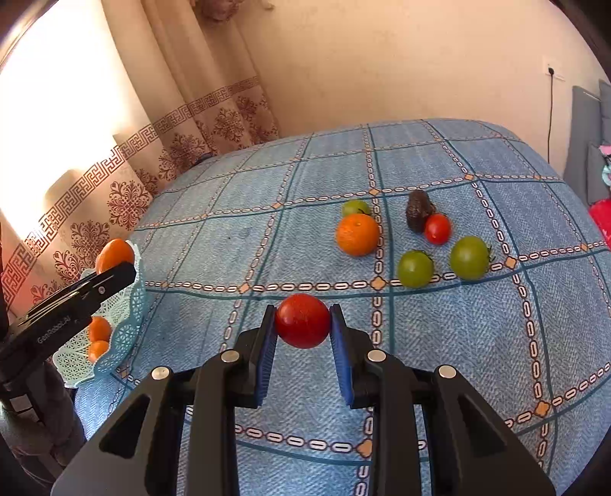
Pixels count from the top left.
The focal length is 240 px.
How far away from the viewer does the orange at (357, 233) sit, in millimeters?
About 196 mm.
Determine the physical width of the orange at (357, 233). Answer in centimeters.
About 3.7 cm.
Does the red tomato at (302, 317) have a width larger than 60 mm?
Nope.
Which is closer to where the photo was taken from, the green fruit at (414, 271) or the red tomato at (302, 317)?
The red tomato.
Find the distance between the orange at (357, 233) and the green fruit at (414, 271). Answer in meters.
About 0.059 m.
